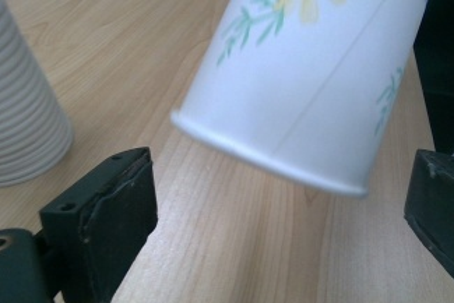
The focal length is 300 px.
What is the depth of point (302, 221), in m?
0.20
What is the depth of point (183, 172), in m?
0.21
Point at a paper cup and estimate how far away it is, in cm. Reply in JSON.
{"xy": [18, 127], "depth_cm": 16.9}
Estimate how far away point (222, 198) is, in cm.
20.0
